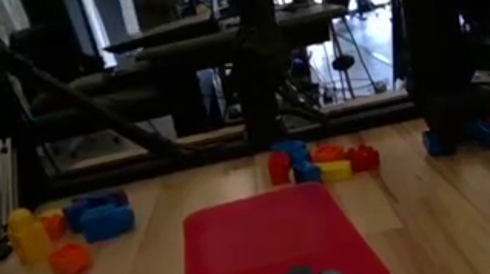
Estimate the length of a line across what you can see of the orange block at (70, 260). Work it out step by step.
Actual size ~ 4.2 cm
Edge pixels: (53, 269), (90, 251)
Size in pixels = sqrt((90 - 53)**2 + (269 - 251)**2) = 41 px
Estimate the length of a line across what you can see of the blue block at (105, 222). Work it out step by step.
Actual size ~ 6.0 cm
Edge pixels: (82, 228), (133, 216)
Size in pixels = sqrt((133 - 82)**2 + (228 - 216)**2) = 52 px
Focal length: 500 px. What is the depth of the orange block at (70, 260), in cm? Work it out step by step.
Depth = focal length * actual size / size in pixels = 500 * 4.2 / 41 = 51.2 cm
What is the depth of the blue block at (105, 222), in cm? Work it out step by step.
Depth = focal length * actual size / size in pixels = 500 * 6.0 / 52 = 57.7 cm
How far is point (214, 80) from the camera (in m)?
1.15
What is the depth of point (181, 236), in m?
0.56
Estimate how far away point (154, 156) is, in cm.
79.3
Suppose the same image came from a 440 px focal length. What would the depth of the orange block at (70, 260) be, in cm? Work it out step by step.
Depth = focal length * actual size / size in pixels = 440 * 4.2 / 41 = 45.1 cm
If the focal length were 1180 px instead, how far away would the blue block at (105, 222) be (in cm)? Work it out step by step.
Depth = focal length * actual size / size in pixels = 1180 * 6.0 / 52 = 136.2 cm
